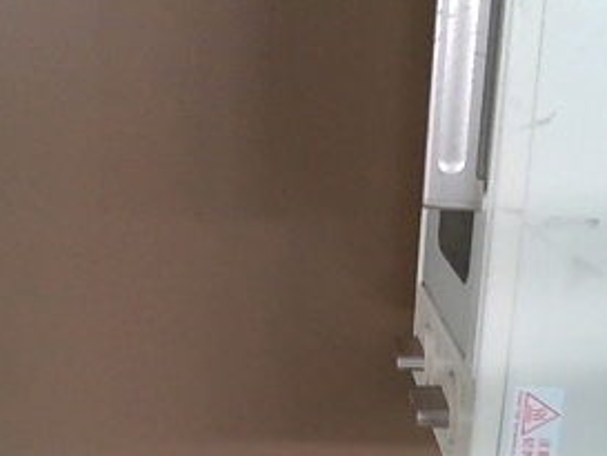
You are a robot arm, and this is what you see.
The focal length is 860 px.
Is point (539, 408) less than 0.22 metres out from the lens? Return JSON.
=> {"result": false}
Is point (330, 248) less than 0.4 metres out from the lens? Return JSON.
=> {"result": false}
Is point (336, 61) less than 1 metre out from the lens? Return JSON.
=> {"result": true}
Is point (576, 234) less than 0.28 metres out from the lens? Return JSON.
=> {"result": false}
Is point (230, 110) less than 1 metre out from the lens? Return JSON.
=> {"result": true}
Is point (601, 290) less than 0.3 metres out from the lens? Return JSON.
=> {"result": false}
